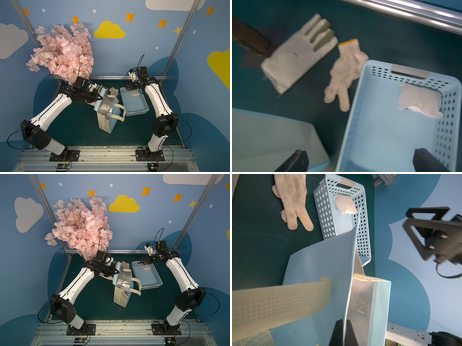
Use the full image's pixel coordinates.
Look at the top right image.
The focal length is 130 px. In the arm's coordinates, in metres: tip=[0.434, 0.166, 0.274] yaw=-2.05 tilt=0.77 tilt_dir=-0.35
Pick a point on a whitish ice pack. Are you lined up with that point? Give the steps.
Whitish ice pack: at (419, 102)
Spot straight below the gripper: (370, 135)
Gap right in the picture ≈ 0.125 m
Gap up in the picture ≈ 0.076 m
Picture right, in the arm's axes = (cos(yaw), sin(yaw)) = (cos(-2.05), sin(-2.05)) = (-0.461, -0.887)
Picture up, in the arm's axes = (-sin(yaw), cos(yaw)) = (0.887, -0.461)
Move = gap right × picture right + gap up × picture up = 0.125 × (-0.461, -0.887) + 0.076 × (0.887, -0.461) = (0.010, -0.146) m
Target = tip + move = (0.434, 0.166) + (0.010, -0.146) = (0.444, 0.020) m
Length of the move = √(0.010² + (-0.146)²) = 0.146 m
Lined up (within 0.02 m)? 0.146 ≥ 0.02, so no
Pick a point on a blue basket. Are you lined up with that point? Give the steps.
Blue basket: at (449, 104)
Spot straight below the gripper: (370, 135)
Gap right in the picture ≈ 0.183 m
Gap up in the picture ≈ 0.067 m
Picture right, in the arm's axes = (cos(yaw), sin(yaw)) = (cos(-2.05), sin(-2.05)) = (-0.461, -0.887)
Picture up, in the arm's axes = (-sin(yaw), cos(yaw)) = (0.887, -0.461)
Move = gap right × picture right + gap up × picture up = 0.183 × (-0.461, -0.887) + 0.067 × (0.887, -0.461) = (-0.025, -0.193) m
Target = tip + move = (0.434, 0.166) + (-0.025, -0.193) = (0.409, -0.027) m
Length of the move = √((-0.025)² + (-0.193)²) = 0.195 m
Lined up (within 0.02 m)? 0.195 ≥ 0.02, so no
